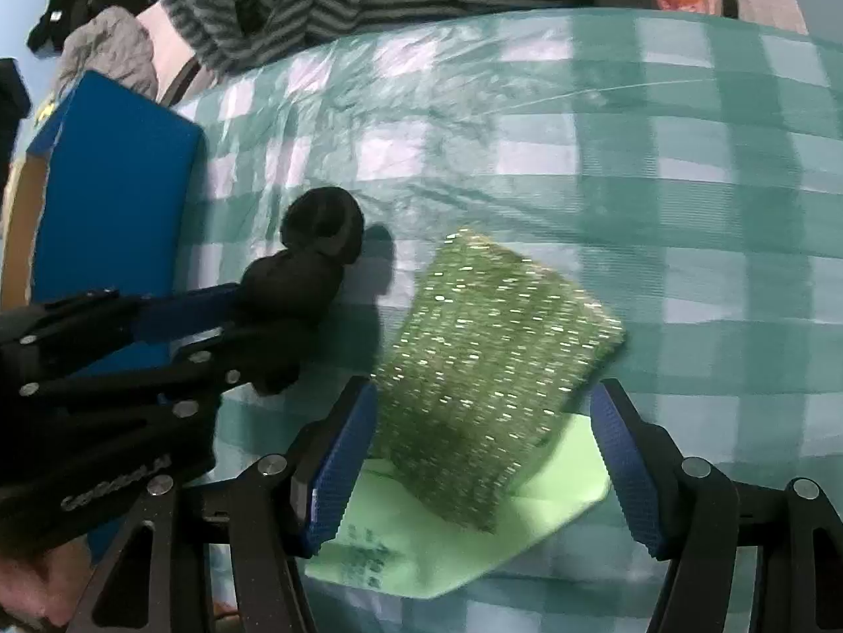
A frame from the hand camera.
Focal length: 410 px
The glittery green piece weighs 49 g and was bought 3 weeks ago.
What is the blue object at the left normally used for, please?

Holding or storing things.

Tell me how wide the glittery woven cover at (493, 365) is. Report lengths in m. Round it. Number only.

0.08

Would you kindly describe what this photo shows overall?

Black gripper jaws with blue pads reach over a table covered in a checked cloth. Between them is a glittery green piece of material, partly over a pale green item. Another black robotic gripper comes in from the left, near a blue box.

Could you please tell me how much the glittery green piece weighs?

The glittery green piece weighs 49 g.

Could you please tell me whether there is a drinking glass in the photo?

No, there isn't.

